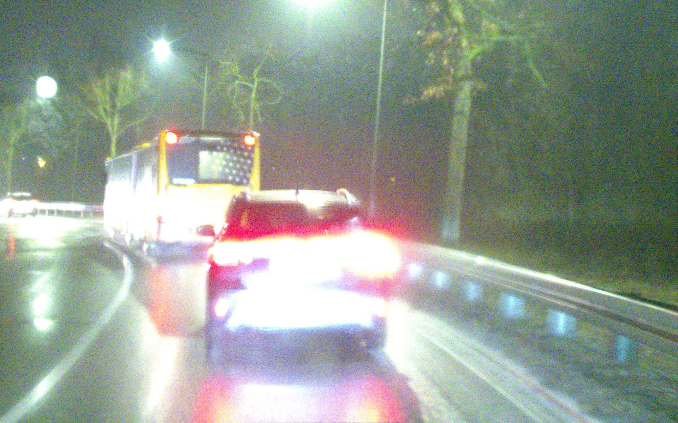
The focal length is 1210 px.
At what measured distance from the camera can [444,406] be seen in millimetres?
8841

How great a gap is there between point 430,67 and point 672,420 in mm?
13710

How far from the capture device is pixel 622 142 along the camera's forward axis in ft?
104

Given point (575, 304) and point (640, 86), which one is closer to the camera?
point (575, 304)

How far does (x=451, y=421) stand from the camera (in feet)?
26.7

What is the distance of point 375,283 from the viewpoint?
416 inches

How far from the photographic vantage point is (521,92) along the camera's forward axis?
32.8 m

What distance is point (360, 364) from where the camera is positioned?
1067cm

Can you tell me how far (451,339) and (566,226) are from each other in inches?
757

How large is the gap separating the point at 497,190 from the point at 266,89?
47.0ft

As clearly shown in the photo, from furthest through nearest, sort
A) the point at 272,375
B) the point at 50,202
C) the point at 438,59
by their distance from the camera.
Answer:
the point at 50,202, the point at 438,59, the point at 272,375

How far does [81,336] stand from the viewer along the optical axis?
12.5 metres

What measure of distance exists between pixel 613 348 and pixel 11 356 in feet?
18.6

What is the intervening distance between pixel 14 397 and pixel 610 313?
468cm

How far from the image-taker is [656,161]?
26.7m

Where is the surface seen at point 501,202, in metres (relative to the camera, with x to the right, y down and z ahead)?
(4.48, -0.12, 32.99)

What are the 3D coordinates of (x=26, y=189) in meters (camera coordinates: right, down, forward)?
(-17.86, -0.99, 69.68)

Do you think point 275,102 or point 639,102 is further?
point 275,102

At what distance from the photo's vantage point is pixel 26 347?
1185 centimetres

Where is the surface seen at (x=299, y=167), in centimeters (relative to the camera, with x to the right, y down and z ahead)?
(-32, -34, 1040)

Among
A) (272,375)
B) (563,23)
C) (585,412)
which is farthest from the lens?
(563,23)

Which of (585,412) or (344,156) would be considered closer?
(585,412)

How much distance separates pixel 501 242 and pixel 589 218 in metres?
2.93
